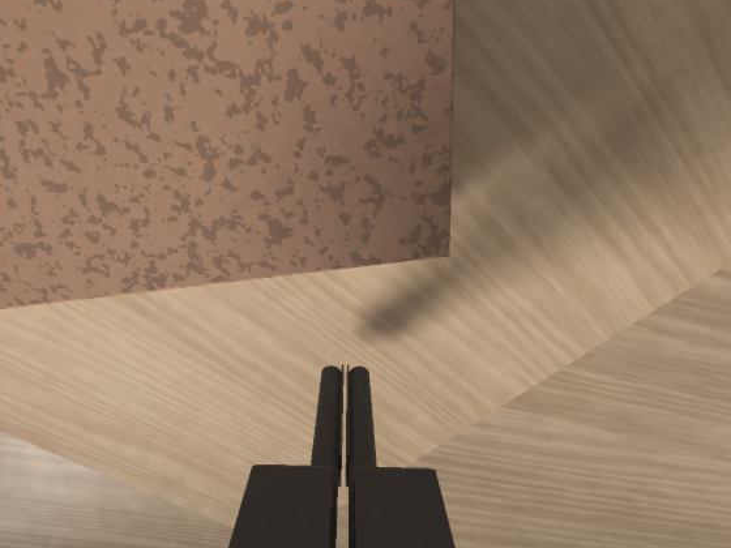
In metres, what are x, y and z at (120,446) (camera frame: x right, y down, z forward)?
(-0.108, 0.076, 0.126)

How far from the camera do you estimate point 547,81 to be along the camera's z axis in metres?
0.079

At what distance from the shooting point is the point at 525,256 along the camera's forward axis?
10.0 centimetres

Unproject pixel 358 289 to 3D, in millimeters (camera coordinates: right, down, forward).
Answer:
(-3, 5, 101)

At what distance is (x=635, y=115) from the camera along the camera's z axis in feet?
0.277

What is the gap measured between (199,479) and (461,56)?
191 mm

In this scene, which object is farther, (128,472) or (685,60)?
(128,472)

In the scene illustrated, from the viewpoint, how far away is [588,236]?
0.098 metres

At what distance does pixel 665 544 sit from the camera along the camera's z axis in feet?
0.615

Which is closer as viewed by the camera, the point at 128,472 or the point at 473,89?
the point at 473,89

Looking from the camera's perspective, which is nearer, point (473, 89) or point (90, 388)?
point (473, 89)

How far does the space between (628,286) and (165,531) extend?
0.242 meters

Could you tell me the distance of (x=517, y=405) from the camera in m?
0.129

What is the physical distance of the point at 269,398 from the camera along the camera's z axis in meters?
0.119

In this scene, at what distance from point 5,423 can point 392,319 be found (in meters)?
0.165

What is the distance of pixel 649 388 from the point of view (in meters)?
0.129

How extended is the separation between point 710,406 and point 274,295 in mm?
181
